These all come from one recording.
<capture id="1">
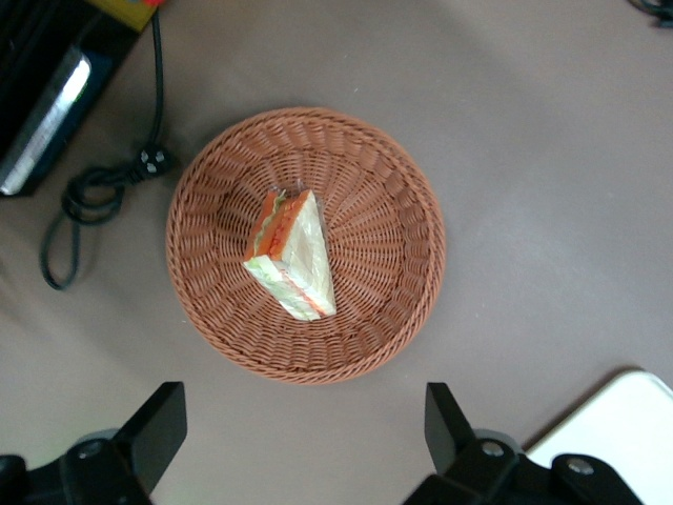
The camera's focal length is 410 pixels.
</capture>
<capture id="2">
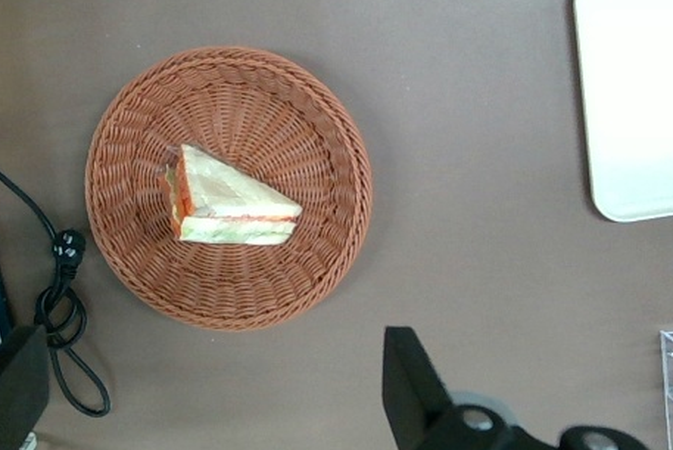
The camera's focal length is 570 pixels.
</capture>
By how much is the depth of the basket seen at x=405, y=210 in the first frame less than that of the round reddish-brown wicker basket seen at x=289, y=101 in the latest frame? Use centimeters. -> 15.7 cm
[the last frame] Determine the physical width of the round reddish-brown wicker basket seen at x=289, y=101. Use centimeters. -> Approximately 28.9 cm
